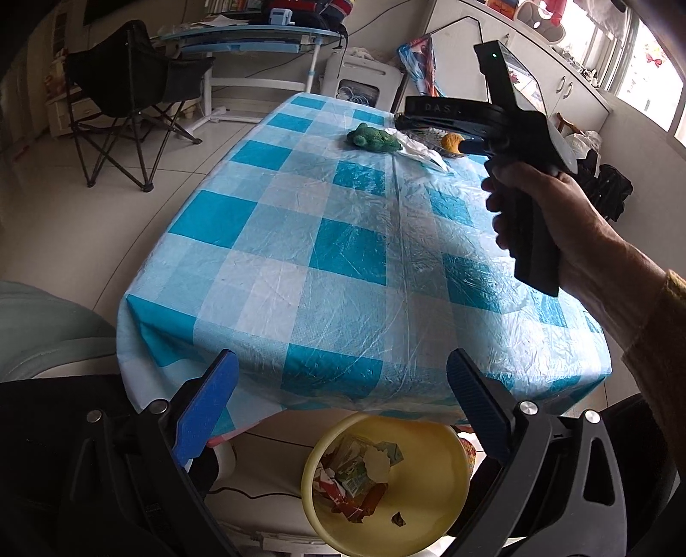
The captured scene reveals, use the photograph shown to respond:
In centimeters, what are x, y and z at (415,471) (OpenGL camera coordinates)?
(13.3, -34.7, -36.7)

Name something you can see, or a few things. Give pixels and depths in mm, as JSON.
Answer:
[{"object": "round yellow plastic bin", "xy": [433, 484], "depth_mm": 323}]

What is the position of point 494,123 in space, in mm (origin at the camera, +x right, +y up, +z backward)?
(106, 108, -138)

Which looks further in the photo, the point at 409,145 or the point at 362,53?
the point at 362,53

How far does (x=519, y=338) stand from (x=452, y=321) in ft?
0.23

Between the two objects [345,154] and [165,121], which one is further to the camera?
[165,121]

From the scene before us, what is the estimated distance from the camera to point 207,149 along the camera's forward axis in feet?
3.30

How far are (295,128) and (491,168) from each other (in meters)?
0.26

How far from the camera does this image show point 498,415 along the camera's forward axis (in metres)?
0.06

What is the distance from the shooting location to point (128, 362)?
0.14 m

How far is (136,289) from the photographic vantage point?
0.433 feet

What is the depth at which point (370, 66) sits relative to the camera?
3.008ft

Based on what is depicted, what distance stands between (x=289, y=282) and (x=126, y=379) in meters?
0.15

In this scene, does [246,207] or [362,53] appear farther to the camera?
[362,53]

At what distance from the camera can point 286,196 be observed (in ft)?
0.72

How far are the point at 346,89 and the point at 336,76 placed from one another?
9.4cm

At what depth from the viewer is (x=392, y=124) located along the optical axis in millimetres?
406

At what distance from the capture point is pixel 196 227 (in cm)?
17.4
